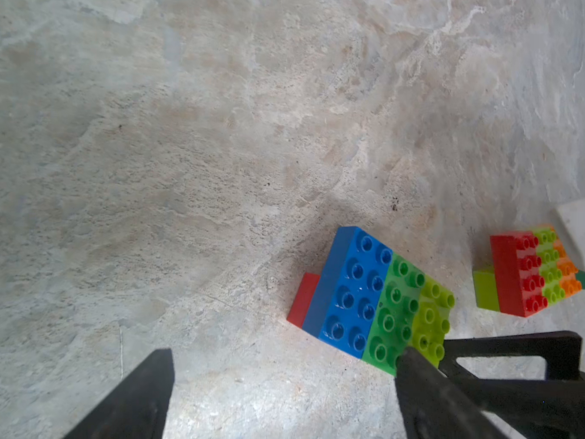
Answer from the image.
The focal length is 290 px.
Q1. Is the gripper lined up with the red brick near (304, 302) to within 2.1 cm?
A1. No.

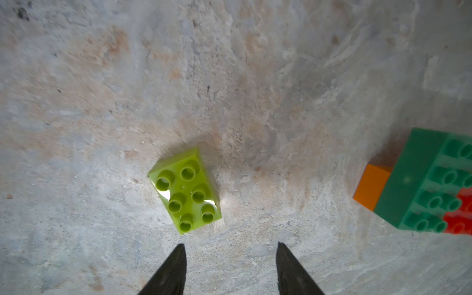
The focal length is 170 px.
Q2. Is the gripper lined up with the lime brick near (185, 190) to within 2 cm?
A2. No.

